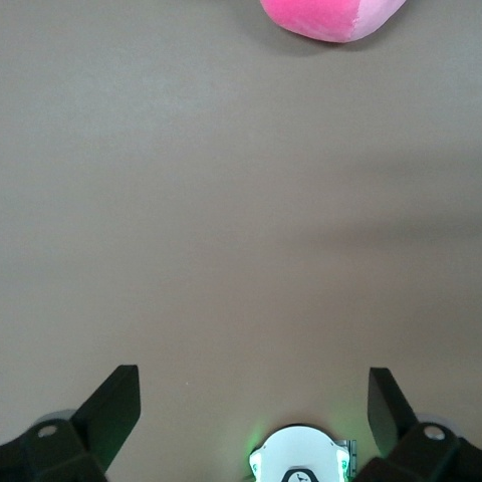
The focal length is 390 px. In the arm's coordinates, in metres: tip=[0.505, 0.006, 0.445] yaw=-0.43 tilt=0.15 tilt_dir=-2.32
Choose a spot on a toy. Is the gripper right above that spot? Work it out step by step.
Toy: pixel (331, 18)
Spot straight below the gripper: (285, 220)
Gap right in the picture ~ 0.058 m
Gap up in the picture ~ 0.242 m
Picture right, in the arm's axes = (cos(yaw), sin(yaw)) = (cos(-0.43), sin(-0.43)) = (0.909, -0.417)
Picture up, in the arm's axes = (-sin(yaw), cos(yaw)) = (0.417, 0.909)
Move = gap right * picture right + gap up * picture up = 0.058 * (0.909, -0.417) + 0.242 * (0.417, 0.909) = (0.154, 0.196) m
New position = tip + move = (0.505, 0.006) + (0.154, 0.196) = (0.659, 0.202) m
Length of the move = sqrt(0.154**2 + 0.196**2) = 0.249 m
Lined up (within 0.02 m)? 0.249 >= 0.02, so no
